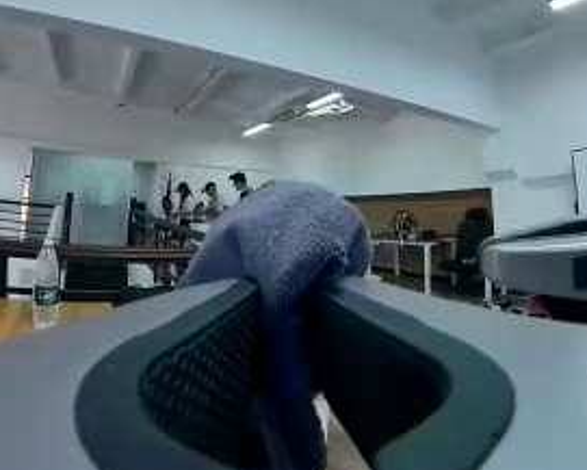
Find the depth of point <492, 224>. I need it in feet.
13.3 feet
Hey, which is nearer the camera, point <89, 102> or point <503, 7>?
point <503, 7>
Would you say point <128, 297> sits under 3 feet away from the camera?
no
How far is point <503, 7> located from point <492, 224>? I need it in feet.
8.8 feet
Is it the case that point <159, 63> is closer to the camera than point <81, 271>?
yes
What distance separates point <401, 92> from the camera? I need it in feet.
8.4 feet
